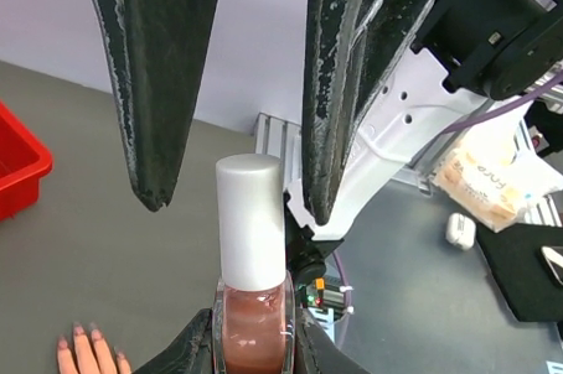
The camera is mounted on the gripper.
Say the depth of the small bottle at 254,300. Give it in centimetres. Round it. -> Approximately 12 cm.
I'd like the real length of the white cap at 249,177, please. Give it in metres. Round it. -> Maybe 0.03 m.
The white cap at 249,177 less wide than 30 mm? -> yes
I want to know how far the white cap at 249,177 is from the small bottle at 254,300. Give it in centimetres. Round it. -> Roughly 3 cm.
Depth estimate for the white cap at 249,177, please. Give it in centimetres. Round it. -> 11 cm from the camera.
